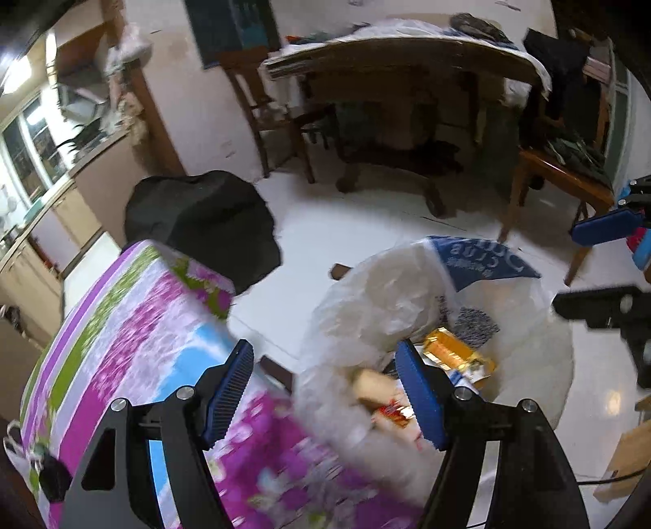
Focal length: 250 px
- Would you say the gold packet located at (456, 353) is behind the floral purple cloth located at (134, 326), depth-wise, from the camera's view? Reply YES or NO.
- YES
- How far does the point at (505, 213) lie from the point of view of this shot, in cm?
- 93.1 centimeters
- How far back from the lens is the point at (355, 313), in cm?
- 23.0 centimeters
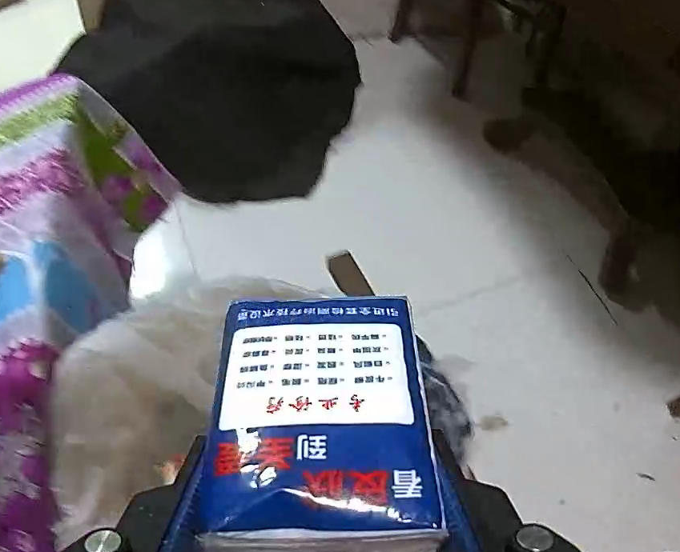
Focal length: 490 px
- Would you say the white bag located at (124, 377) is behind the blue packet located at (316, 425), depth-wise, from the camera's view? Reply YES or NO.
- YES
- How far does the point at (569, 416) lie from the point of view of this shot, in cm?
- 79.2 centimeters
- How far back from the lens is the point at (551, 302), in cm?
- 94.6 centimeters
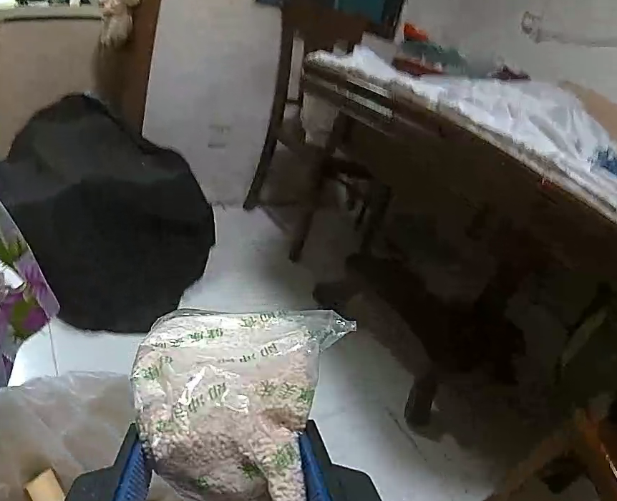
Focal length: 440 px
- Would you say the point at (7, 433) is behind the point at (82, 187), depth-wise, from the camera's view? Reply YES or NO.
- NO
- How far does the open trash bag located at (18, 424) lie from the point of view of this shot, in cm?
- 26.8 centimeters
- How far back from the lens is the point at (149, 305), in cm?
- 112.2 centimeters
